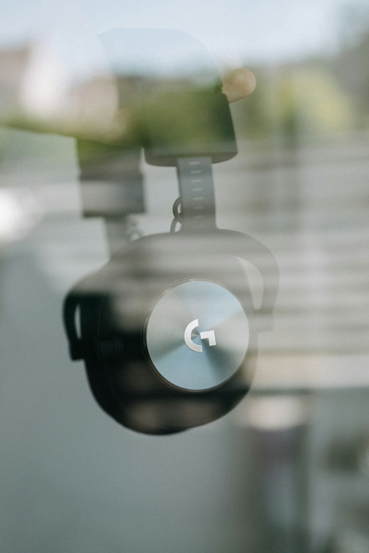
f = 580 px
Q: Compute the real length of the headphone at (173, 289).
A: I make the headphone at (173, 289) about 7.5 inches.
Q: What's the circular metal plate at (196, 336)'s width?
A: Just about 2.0 inches.
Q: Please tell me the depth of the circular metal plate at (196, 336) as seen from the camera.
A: About 10.6 inches.
